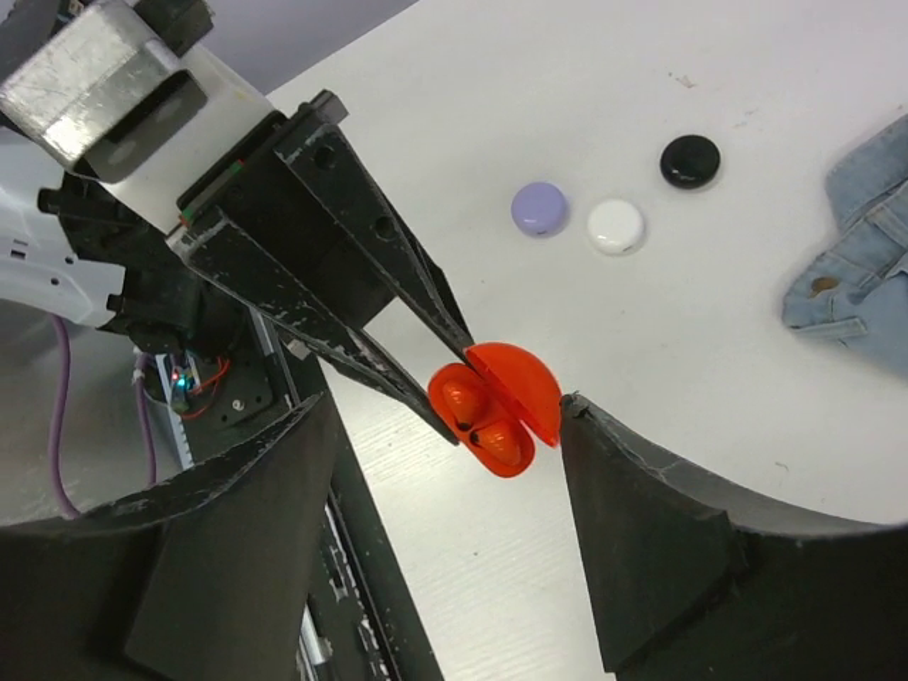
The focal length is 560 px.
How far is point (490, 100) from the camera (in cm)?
56.3
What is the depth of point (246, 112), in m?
0.186
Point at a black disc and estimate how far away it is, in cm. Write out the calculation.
Pixel: (691, 159)
Edge pixels: (663, 152), (716, 170)
Size in the image = sqrt((716 - 663)**2 + (170 - 152)**2) = 56 px
Physical size ~ 4.8 cm
Distance = focal length * physical size / size in the image = 560 * 4.8 / 56 = 48.0 cm
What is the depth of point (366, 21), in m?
0.668
